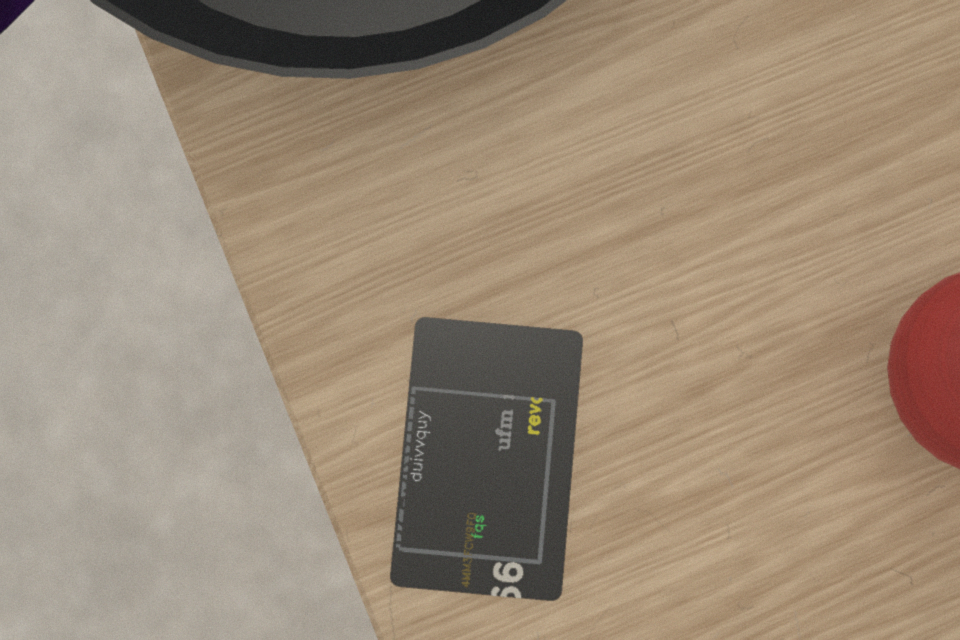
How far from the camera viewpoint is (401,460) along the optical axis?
2.012 ft

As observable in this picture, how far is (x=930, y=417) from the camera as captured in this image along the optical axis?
1.880 ft

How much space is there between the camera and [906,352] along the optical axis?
578 mm

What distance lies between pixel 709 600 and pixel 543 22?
0.195m

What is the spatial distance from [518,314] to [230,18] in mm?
135

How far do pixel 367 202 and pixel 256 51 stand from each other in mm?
62

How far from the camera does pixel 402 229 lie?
0.627m

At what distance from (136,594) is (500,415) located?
0.916m

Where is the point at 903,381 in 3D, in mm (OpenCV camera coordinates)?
(126, 18, 579)

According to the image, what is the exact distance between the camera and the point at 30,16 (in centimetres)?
155.4

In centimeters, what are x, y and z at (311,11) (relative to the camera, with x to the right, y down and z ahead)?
(-5.5, -10.1, 63.6)

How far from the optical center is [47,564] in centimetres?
147.8

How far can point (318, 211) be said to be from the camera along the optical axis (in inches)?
24.74

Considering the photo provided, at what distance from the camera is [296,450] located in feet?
4.897

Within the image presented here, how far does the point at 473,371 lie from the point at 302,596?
88.6cm

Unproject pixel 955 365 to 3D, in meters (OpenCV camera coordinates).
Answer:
(0.138, 0.013, 0.565)

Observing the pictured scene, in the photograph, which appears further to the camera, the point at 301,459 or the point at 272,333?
the point at 301,459

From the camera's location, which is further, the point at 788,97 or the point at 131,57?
the point at 131,57

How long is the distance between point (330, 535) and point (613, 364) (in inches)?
34.99

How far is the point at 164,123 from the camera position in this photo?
153.9cm
